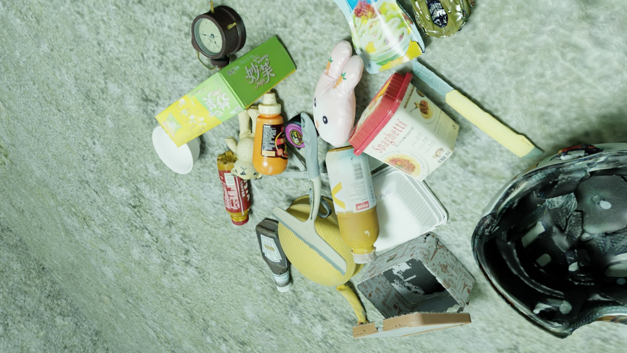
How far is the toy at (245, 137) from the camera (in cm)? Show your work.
Edges: (243, 110), (246, 179)
Real size ≈ 13.4 cm
Size in pixels = sqrt((246 - 243)^2 + (179 - 110)^2) = 69 px
Focal length ≈ 450 px
Distance from the camera = focal length * real size / size in pixels = 450 * 13.4 / 69 = 87.4 cm
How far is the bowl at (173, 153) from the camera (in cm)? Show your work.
Edges: (152, 141), (199, 155)
Real size ≈ 10.8 cm
Size in pixels = sqrt((199 - 152)^2 + (155 - 141)^2) = 49 px
Distance from the camera = focal length * real size / size in pixels = 450 * 10.8 / 49 = 99.2 cm
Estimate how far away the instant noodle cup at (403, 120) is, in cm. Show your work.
Edges: (412, 76), (354, 151)
Real size ≈ 13.9 cm
Size in pixels = sqrt((412 - 354)^2 + (151 - 76)^2) = 95 px
Distance from the camera = focal length * real size / size in pixels = 450 * 13.9 / 95 = 65.8 cm
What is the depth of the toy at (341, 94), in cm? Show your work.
Edges: (345, 40), (327, 143)
Real size ≈ 16.1 cm
Size in pixels = sqrt((345 - 327)^2 + (143 - 40)^2) = 105 px
Distance from the camera = focal length * real size / size in pixels = 450 * 16.1 / 105 = 69.0 cm
